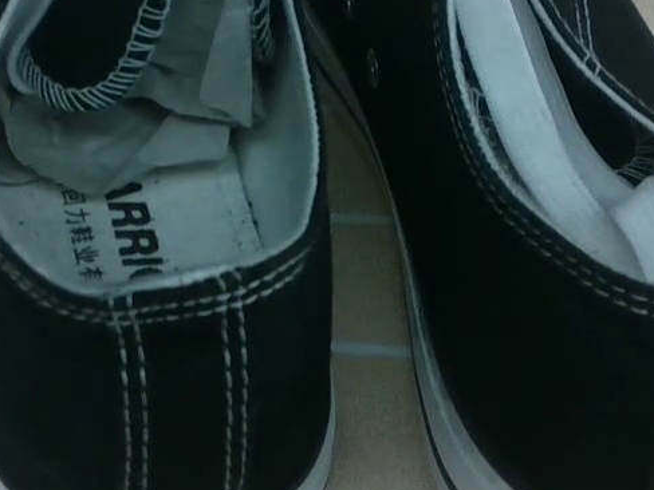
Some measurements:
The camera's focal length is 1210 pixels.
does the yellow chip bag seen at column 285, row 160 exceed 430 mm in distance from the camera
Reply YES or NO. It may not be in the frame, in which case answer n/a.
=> n/a
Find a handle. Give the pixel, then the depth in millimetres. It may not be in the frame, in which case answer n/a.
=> n/a
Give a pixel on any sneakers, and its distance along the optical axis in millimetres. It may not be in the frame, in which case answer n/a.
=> column 125, row 135, 247 mm
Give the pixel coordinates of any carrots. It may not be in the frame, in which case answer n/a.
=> n/a
